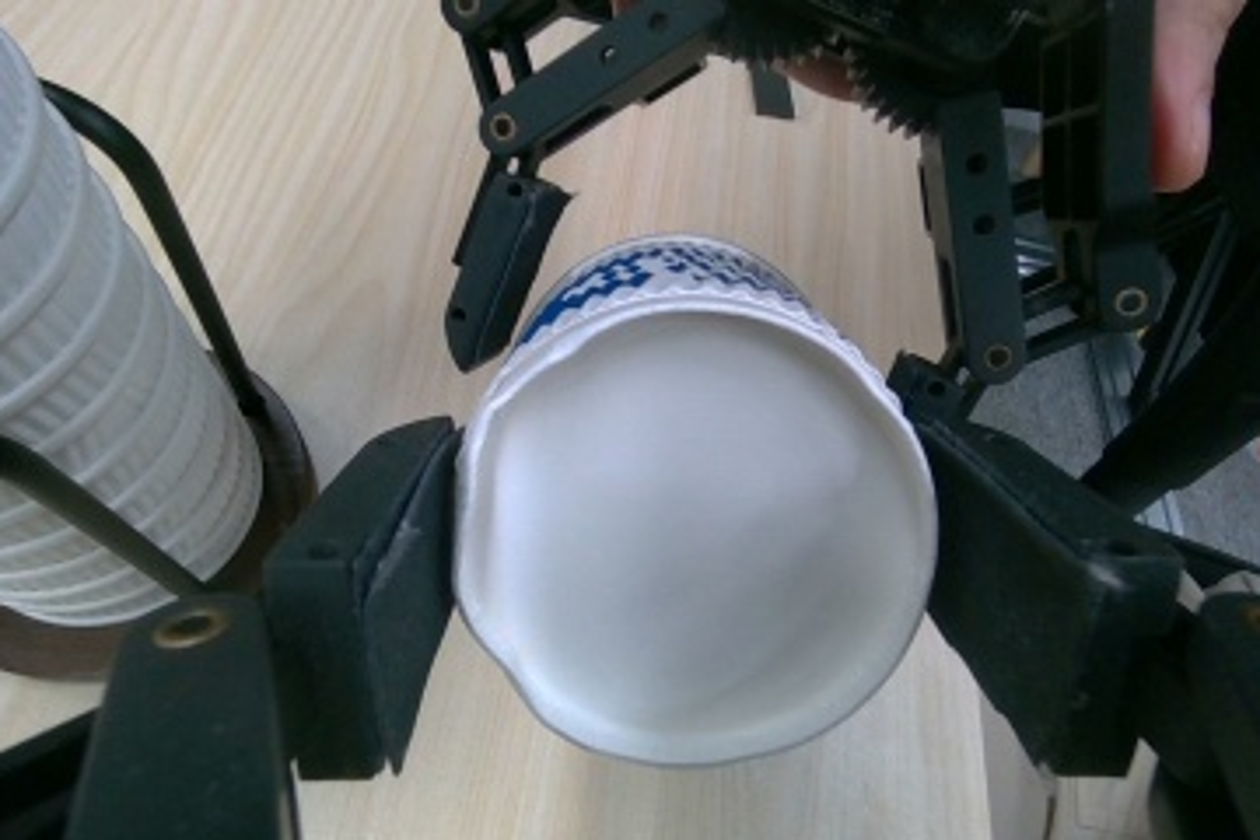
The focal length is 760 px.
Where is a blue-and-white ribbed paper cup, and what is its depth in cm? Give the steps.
Position in the image: (691, 572)
Edge pixels: (519, 684), (856, 347)
Size in the image = sqrt((856 - 519)^2 + (684 - 347)^2) = 477 px
True size: about 5.4 cm
Depth = focal length * true size / size in the image = 760 * 5.4 / 477 = 8.6 cm
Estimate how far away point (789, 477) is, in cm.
8.6
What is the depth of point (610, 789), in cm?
22.1
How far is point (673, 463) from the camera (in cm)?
8.5
